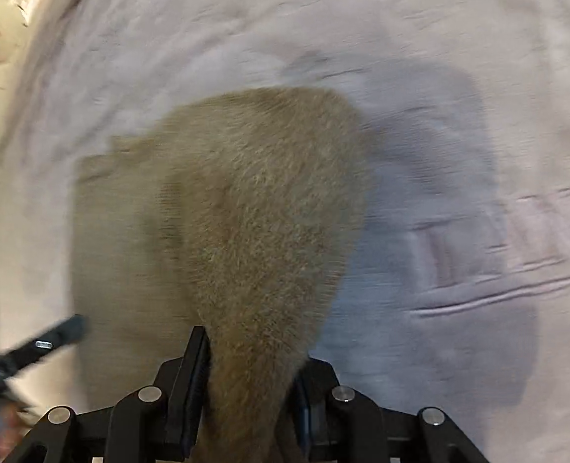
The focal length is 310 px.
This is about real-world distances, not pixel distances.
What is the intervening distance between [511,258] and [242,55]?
0.177 m

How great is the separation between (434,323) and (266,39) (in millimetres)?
172

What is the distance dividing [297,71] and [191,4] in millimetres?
143

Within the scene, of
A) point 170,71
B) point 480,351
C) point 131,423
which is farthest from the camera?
point 170,71

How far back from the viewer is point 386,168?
12.0 centimetres

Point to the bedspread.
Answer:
(477,70)

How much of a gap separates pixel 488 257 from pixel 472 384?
4.8 centimetres

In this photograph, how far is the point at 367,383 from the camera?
0.365ft

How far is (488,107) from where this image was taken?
0.325 ft

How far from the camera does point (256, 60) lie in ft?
0.530

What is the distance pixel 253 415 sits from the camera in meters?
0.080

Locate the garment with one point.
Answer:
(253, 199)

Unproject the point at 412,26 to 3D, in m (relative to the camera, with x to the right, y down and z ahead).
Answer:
(0.065, -0.100, 0.116)

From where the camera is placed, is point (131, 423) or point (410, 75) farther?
point (410, 75)

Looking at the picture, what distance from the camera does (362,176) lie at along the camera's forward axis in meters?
0.114

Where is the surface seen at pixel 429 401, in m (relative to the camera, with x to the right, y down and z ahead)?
(0.059, 0.064, 0.098)

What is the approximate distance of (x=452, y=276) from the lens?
102mm

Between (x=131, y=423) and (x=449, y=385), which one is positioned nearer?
(x=131, y=423)

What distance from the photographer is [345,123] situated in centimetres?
11.9
